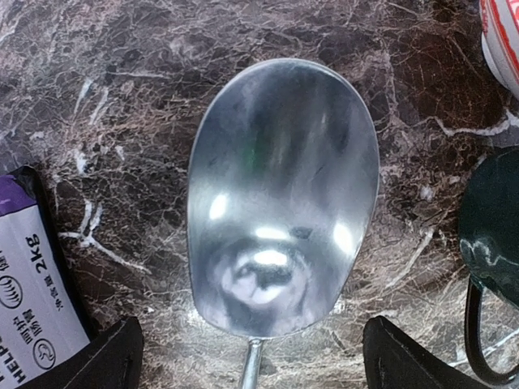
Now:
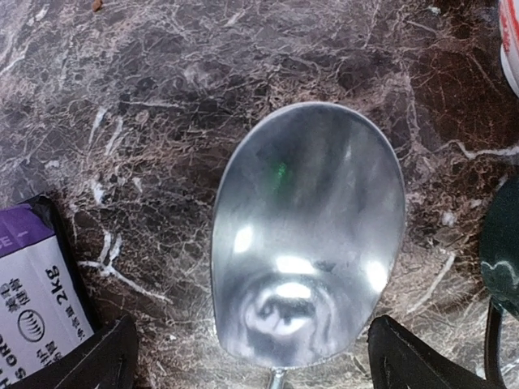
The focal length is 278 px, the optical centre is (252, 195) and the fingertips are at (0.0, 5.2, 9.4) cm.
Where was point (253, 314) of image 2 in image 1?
[230, 281]
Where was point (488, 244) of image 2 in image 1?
[467, 220]
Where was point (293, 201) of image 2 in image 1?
[270, 160]
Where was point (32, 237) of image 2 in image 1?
[14, 205]
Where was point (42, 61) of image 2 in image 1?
[32, 35]
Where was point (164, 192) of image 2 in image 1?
[145, 160]
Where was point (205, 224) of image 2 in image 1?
[184, 191]
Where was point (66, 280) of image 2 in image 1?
[45, 250]
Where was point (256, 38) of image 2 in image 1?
[241, 13]
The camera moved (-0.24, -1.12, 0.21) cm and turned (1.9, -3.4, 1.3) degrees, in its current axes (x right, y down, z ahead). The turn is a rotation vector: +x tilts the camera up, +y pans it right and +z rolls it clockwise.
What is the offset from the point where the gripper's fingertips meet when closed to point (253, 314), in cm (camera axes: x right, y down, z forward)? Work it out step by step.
Same point in image 1: (230, 281)
Lens distortion: too large to triangulate
Estimated depth ≈ 9.8 cm
Right of the camera ≈ 0.0 cm
Down from the camera ≈ 4.4 cm
From the fingertips = (right, down, depth) − fingertips = (0.0, 4.4, 9.8) − (0.0, 5.2, 9.4) = (0.0, -0.8, 0.4) cm
Between the fingers? maybe
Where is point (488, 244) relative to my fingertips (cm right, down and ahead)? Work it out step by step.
Same point in image 1: (467, 220)
Lens distortion: too large to triangulate
Estimated depth ≈ 11.0 cm
Right of the camera ≈ 12.7 cm
Down from the camera ≈ 2.6 cm
From the fingertips = (right, down, depth) − fingertips = (12.7, 2.6, 11.0) − (0.0, 5.2, 9.4) = (12.7, -2.6, 1.6) cm
Between the fingers? no
